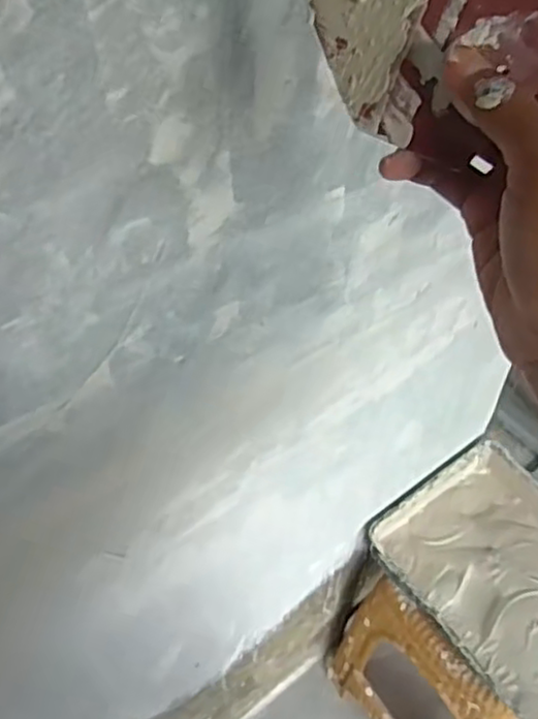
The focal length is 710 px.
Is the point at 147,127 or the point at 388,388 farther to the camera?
the point at 388,388

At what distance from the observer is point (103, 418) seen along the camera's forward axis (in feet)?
1.646

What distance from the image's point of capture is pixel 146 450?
56.1 cm

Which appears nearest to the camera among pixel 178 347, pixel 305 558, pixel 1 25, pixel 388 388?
pixel 1 25

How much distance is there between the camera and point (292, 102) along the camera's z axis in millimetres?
421

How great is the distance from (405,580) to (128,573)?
50.3 centimetres

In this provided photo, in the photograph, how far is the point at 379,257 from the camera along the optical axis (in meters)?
0.596

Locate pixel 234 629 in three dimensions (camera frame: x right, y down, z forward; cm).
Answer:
(-4.6, 36.9, 100.0)

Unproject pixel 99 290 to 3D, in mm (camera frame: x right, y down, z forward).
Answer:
(-101, -41, 425)

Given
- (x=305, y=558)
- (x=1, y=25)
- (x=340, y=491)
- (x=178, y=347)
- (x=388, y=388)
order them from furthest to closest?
(x=305, y=558) > (x=340, y=491) > (x=388, y=388) > (x=178, y=347) > (x=1, y=25)

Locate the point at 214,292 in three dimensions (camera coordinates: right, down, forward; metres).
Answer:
(-0.038, -0.046, 0.496)

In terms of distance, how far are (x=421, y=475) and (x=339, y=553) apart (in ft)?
0.560

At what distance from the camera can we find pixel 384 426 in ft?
2.781

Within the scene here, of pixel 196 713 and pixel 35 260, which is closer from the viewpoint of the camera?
pixel 35 260

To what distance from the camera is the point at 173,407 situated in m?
0.549

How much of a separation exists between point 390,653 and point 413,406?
669 mm

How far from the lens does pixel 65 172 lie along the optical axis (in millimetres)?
357

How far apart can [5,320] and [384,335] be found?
0.387 metres

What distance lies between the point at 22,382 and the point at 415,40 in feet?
0.971

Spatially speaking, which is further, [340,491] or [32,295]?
[340,491]

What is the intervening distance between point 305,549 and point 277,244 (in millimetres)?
580

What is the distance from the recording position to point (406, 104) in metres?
0.265

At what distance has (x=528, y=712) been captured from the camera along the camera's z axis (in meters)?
0.921
